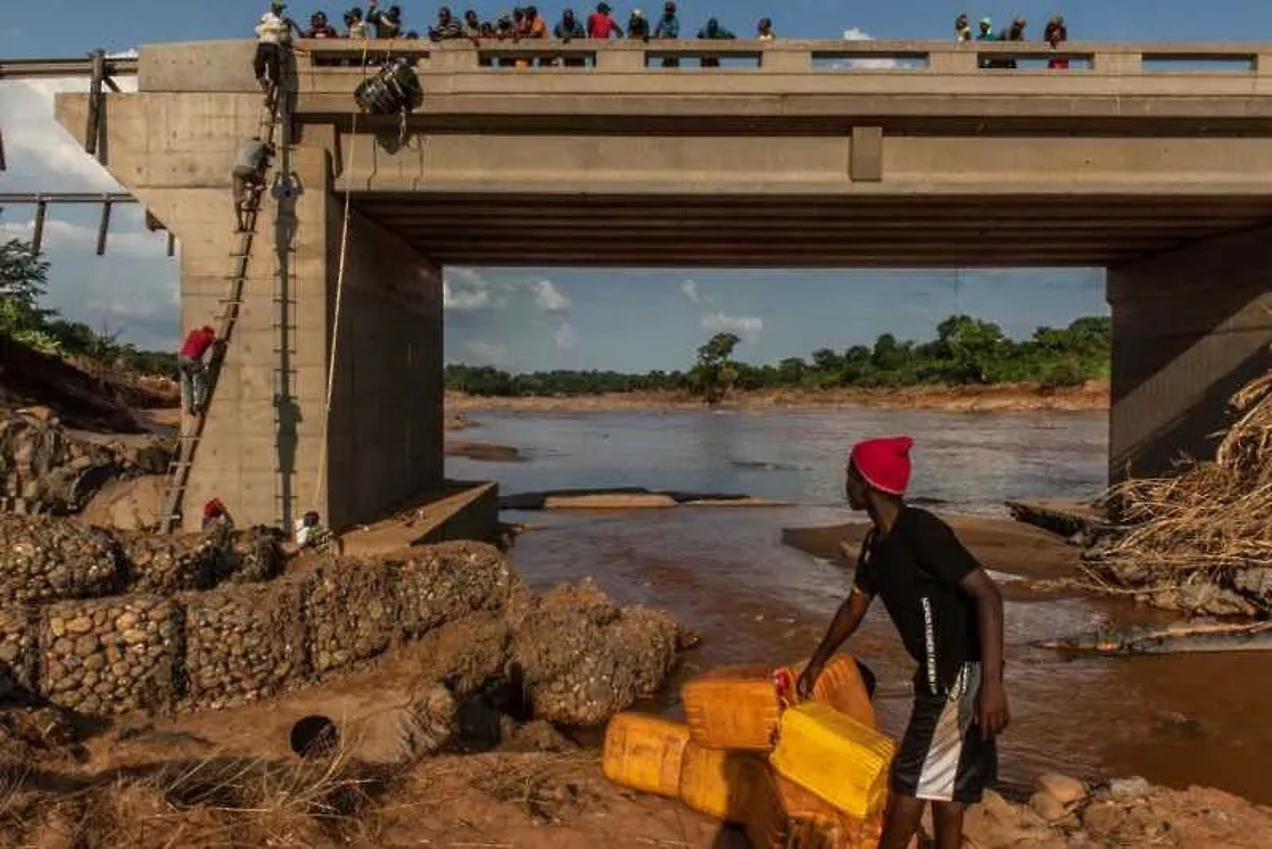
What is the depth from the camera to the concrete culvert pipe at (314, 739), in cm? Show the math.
Opposite edges: (289, 736), (338, 736)
Physical span across the line of sight ≈ 31.9 cm
Span in the image = 338 - 289 = 49 px
Focal length ≈ 880 px
Depth = focal length * physical span / span in the image = 880 * 31.9 / 49 = 572.9 cm
